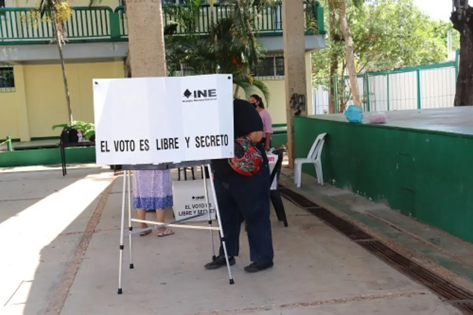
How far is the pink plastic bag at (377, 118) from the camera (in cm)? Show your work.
Edge pixels: (367, 118), (386, 117)
Actual span ≈ 29.4 cm
Span in pixels = √((386 - 367)² + (118 - 117)²) = 19 px
Focal length ≈ 570 px
Depth = focal length · actual span / span in pixels = 570 · 29.4 / 19 = 882.0 cm
